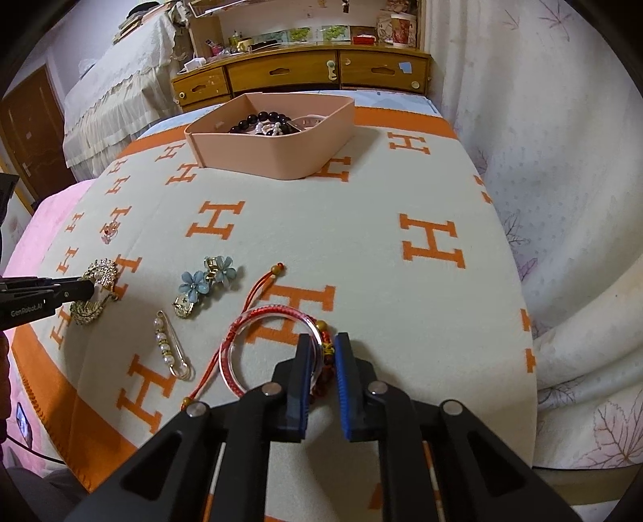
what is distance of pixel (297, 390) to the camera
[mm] 74 mm
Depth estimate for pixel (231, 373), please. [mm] 120 mm
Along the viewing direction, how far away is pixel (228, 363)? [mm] 123 mm
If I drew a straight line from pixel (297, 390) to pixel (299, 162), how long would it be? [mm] 183 mm
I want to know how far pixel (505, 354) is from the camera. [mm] 114 mm
